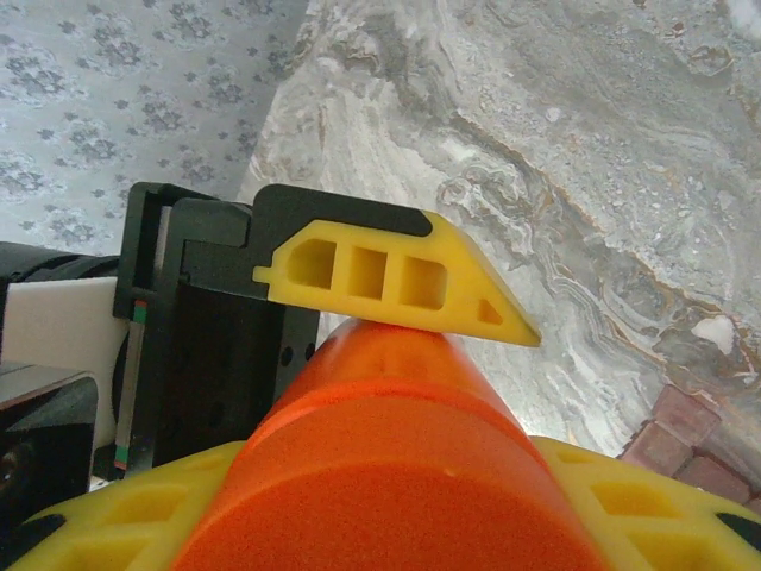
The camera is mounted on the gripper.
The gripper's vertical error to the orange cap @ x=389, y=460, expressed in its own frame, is 3.1 cm up.
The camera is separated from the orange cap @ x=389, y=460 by 5.3 cm.
